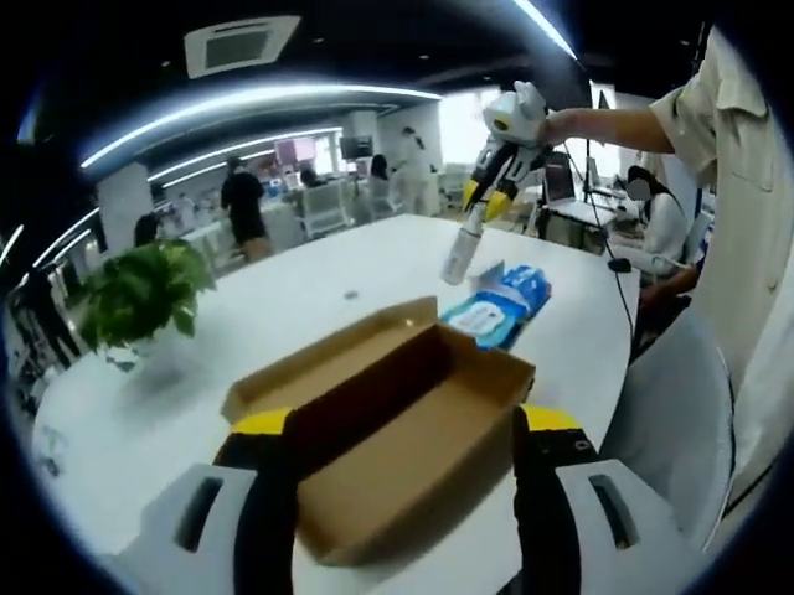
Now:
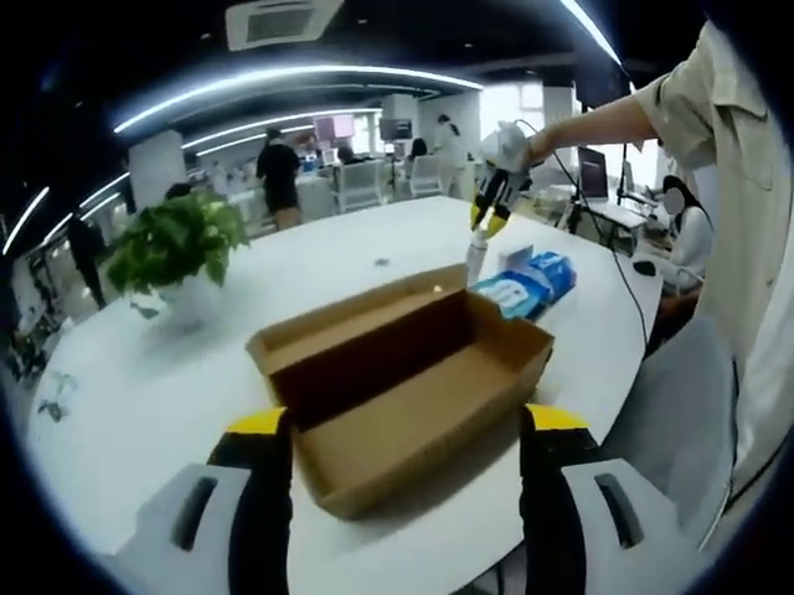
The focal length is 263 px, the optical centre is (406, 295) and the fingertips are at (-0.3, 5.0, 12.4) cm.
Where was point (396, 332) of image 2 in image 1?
[372, 378]
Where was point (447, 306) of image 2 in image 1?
[421, 343]
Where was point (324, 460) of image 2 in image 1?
[321, 514]
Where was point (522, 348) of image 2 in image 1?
[504, 381]
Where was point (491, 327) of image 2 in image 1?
[470, 359]
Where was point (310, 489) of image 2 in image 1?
[308, 549]
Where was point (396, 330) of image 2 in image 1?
[372, 376]
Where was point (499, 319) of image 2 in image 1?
[476, 352]
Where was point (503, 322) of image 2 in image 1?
[480, 355]
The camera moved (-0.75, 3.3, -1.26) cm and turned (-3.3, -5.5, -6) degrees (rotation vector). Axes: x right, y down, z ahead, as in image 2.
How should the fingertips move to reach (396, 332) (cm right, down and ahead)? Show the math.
Match in image 1: (372, 378)
Lens distortion: too large to triangulate
Depth by eye: about 32.5 cm
Right of the camera = (x - centre x) * depth / focal length = (396 - 406) * 32.5 / 263 = -1.2 cm
Down from the camera = (y - centre y) * depth / focal length = (332 - 295) * 32.5 / 263 = 4.6 cm
From the fingertips = (right, down, depth) - fingertips = (-1.2, 4.6, 32.5) - (-0.3, 5.0, 12.4) = (-0.9, -0.4, 20.1) cm
If I closed now, would that point be between the fingertips? no
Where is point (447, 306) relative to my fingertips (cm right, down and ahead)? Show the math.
Match in image 1: (421, 343)
Lens distortion: small
With the camera's turn undone = (421, 343) rotated by (3.3, 5.5, 6) degrees = (442, 331)
Disparity in y = 331 - 306 = 25 px
Pixels from centre = 331 - 295 = 36 px
Depth = (focal length * move down - pixels from centre * move ahead) / disparity = (263 * 3.3 - 36 * (-1.26)) / 25 = (867.9 - (-45.36)) / 25 = 913.26 / 25 = 36.5 cm
Right of the camera = (x - centre x) * depth / focal length = (447 - 406) * 36.5 / 263 = 5.7 cm
Down from the camera = (y - centre y) * depth / focal length = (306 - 295) * 36.5 / 263 = 1.5 cm
From the fingertips = (right, down, depth) - fingertips = (5.7, 1.5, 36.5) - (-0.3, 5.0, 12.4) = (6.0, -3.5, 24.1) cm
If I closed now, would that point be between the fingertips? no
